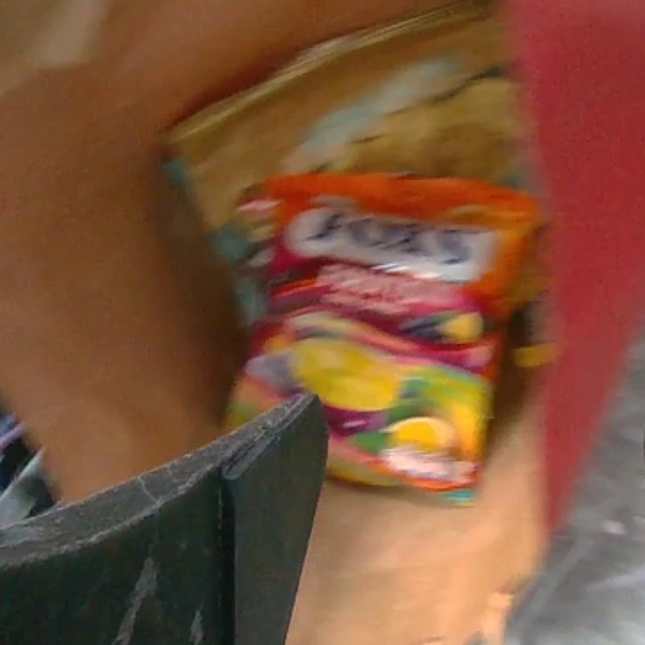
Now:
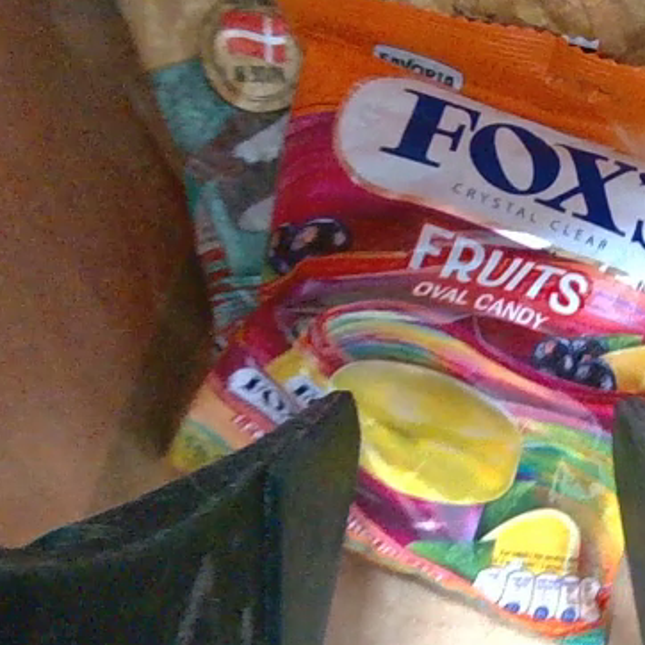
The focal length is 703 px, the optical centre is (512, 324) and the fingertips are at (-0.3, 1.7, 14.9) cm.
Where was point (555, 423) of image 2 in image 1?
[421, 364]
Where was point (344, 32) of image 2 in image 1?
[292, 192]
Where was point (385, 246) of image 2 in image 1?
[313, 280]
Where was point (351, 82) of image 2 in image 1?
[295, 213]
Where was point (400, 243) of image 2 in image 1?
[320, 278]
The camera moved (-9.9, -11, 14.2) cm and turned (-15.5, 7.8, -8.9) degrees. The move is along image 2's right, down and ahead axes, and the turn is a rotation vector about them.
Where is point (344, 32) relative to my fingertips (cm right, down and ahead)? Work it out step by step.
Same point in image 1: (292, 192)
Lens distortion: small
Corrected for the turn = (292, 192) rotated by (15.5, -7.8, 8.9) degrees = (195, -83)
Disparity in x = 195 - 344 = -149 px
Pixels from centre = 195 - 512 = -317 px
Depth = (focal length · move right - pixels from centre · move ahead) / disparity = (703 · (-9.9) - (-317) · 14.2) / (-149) = (-6959.7 - (-4501.4)) / (-149) = -2458.3 / (-149) = 16.5 cm
Right of the camera = (x - centre x) · depth / focal length = (344 - 512) · 16.5 / 703 = -3.9 cm
Down from the camera = (y - centre y) · depth / focal length = (32 - 324) · 16.5 / 703 = -6.9 cm
From the fingertips = (right, down, depth) - fingertips = (-3.9, -6.9, 16.5) - (-0.3, 1.7, 14.9) = (-3.6, -8.6, 1.6) cm
Between the fingers? no
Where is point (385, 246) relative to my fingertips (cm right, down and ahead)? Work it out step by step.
Same point in image 1: (313, 280)
Lens distortion: small
Corrected for the turn = (313, 280) rotated by (15.5, -7.8, 8.9) degrees = (214, 31)
Disparity in y = 31 - 246 = -215 px
Pixels from centre = 31 - 324 = -293 px
Depth = (focal length · move down - pixels from centre · move ahead) / disparity = (703 · (-11) - (-293) · 14.2) / (-215) = (-7733 - (-4160.6)) / (-215) = -3572.4 / (-215) = 16.6 cm
Right of the camera = (x - centre x) · depth / focal length = (385 - 512) · 16.6 / 703 = -3.0 cm
Down from the camera = (y - centre y) · depth / focal length = (246 - 324) · 16.6 / 703 = -1.8 cm
From the fingertips = (right, down, depth) - fingertips = (-3.0, -1.8, 16.6) - (-0.3, 1.7, 14.9) = (-2.7, -3.5, 1.7) cm
Between the fingers? no
